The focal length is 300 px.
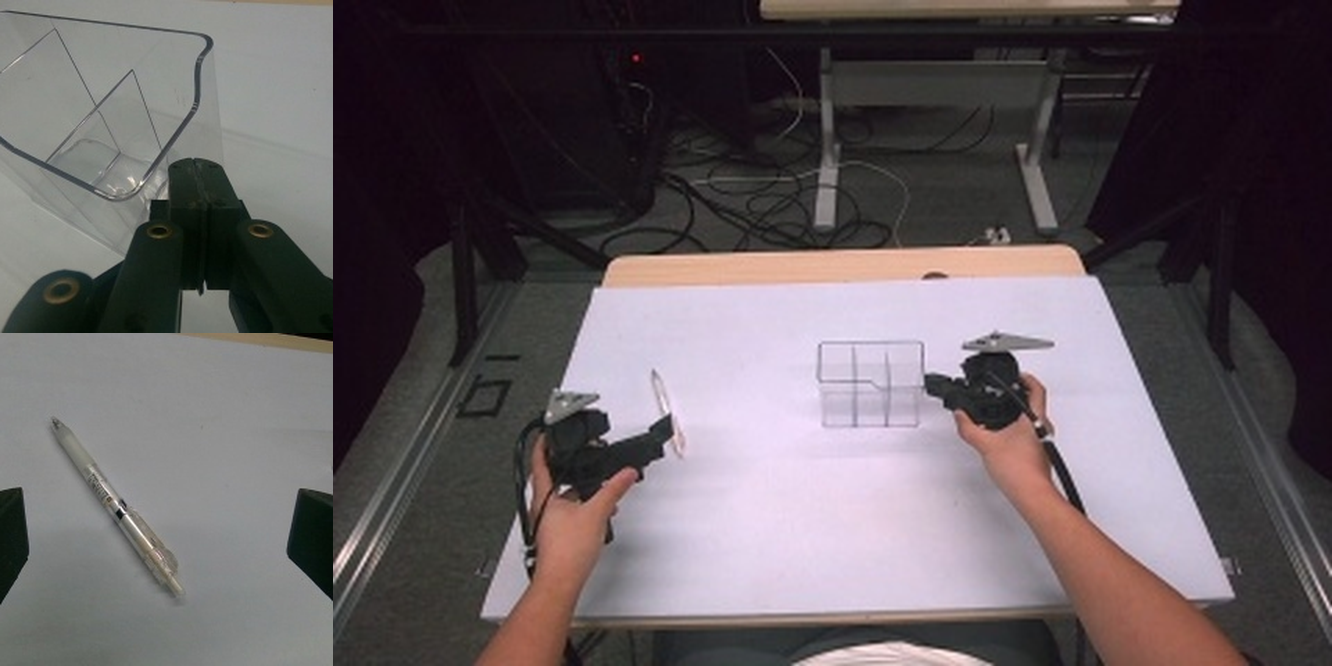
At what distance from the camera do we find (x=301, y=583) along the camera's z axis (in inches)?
7.90

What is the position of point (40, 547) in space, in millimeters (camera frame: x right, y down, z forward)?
(-70, 27, 161)

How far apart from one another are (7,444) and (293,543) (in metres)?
0.183

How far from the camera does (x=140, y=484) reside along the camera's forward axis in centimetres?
20.8

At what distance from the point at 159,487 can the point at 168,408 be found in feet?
0.308

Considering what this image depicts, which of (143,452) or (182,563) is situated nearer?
(182,563)

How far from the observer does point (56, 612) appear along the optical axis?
0.144 m

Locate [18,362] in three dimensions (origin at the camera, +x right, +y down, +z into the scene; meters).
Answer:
(-0.129, -0.119, 0.249)

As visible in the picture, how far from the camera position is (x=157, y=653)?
0.488 ft

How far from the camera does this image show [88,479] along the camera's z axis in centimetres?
19.2

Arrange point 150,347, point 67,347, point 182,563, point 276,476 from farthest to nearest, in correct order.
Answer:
point 150,347
point 67,347
point 276,476
point 182,563

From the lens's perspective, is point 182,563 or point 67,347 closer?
point 182,563

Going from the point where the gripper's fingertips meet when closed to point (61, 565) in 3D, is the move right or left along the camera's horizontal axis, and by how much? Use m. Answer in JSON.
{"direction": "left", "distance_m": 0.057}

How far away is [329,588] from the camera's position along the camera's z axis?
9.3cm

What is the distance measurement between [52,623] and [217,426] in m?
0.209

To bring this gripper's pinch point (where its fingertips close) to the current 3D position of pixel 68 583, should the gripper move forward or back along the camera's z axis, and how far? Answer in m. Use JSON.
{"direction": "forward", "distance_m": 0.041}

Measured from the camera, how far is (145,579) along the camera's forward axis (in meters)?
0.169

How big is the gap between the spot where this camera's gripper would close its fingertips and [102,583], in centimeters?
7.0

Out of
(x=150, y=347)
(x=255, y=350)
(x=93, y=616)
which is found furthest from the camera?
(x=255, y=350)

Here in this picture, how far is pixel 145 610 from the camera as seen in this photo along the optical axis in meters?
0.158

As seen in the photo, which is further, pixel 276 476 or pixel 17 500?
pixel 276 476

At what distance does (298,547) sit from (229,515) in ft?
0.373

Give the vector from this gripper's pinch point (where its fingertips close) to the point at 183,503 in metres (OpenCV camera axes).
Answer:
(0.012, -0.004, 0.097)

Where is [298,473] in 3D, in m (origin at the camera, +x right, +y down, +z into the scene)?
(0.112, -0.022, 0.268)

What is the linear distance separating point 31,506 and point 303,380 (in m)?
0.354

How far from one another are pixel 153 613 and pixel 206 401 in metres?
0.209

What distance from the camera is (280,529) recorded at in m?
0.223
